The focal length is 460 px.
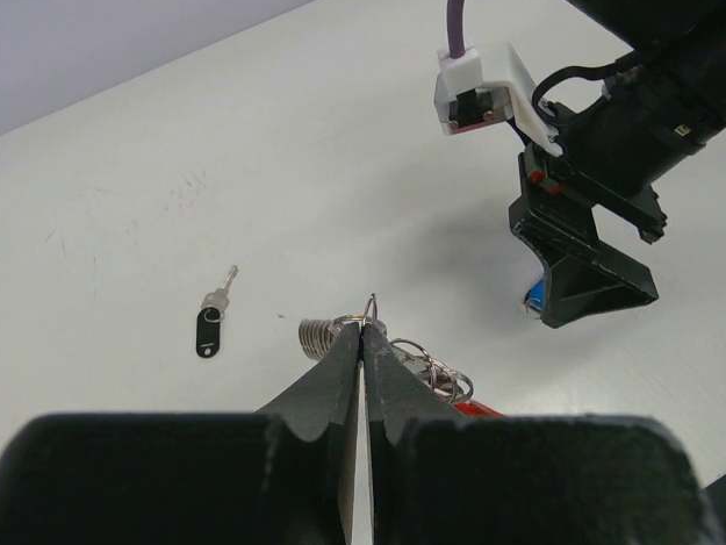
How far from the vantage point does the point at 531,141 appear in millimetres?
267

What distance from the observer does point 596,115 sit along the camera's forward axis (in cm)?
25.1

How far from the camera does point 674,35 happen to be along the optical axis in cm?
20.2

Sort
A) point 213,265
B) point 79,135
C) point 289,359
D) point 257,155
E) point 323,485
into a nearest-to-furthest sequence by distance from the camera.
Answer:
point 323,485
point 289,359
point 213,265
point 257,155
point 79,135

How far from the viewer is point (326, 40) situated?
1.926 ft

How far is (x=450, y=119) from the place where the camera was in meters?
0.25

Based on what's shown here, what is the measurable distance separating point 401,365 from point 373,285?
30.3cm

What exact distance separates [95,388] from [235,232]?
0.19 meters

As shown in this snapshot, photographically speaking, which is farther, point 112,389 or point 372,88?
point 372,88

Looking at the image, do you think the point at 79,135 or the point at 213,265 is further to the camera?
the point at 79,135

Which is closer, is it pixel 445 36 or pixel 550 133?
pixel 550 133

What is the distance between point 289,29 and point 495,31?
0.27m

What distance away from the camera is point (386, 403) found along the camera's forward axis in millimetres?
82

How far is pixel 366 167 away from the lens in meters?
0.48

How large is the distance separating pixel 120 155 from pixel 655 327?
0.57 metres

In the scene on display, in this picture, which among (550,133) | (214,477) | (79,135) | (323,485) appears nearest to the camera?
(214,477)

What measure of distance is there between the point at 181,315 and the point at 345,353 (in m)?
0.35

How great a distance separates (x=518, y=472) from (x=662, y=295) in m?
0.41

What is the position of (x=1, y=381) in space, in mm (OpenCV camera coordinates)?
(-328, 99, 410)

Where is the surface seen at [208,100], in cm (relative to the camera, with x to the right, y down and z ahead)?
(-18.9, -21.0, 55.8)

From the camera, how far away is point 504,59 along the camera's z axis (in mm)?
243

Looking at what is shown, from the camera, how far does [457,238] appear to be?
1.379ft

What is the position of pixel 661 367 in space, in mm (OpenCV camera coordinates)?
(228, 73, 341)
